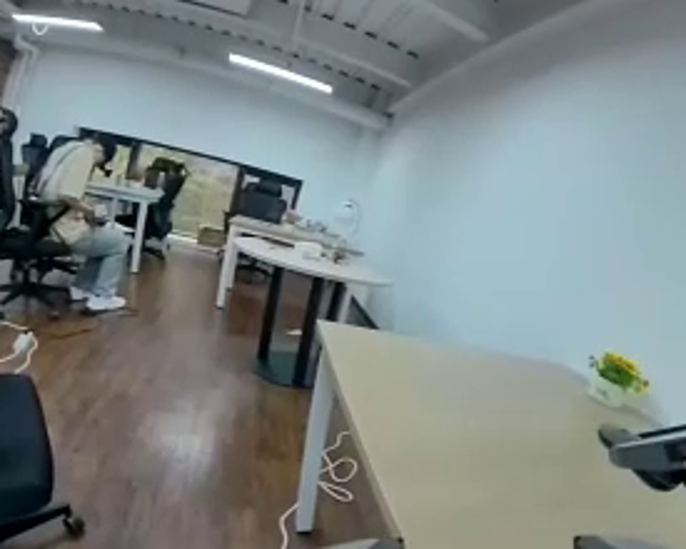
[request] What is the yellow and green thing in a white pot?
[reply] A small flowering plant
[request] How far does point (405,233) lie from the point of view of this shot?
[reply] 3.55 metres
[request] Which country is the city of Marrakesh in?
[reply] Marrakesh is in Morocco.
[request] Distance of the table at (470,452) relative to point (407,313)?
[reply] 2.56 metres
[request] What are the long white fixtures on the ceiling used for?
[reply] They are used to light up the room.
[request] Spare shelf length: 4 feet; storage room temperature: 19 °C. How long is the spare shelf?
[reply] 4 feet
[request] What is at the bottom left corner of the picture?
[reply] A black office chair
